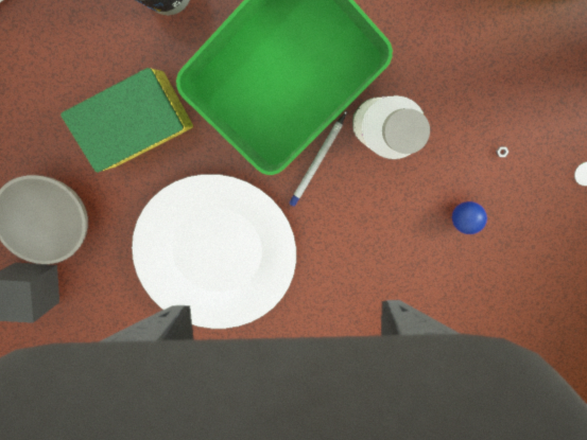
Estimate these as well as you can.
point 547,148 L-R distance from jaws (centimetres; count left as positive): -24.3
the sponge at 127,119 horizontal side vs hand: left
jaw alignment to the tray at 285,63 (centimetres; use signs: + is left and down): [2.1, -10.0]
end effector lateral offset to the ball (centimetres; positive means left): -15.7
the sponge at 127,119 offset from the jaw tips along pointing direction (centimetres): 26.8
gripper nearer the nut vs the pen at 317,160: pen
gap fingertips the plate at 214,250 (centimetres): 32.7
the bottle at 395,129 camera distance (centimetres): 27.5
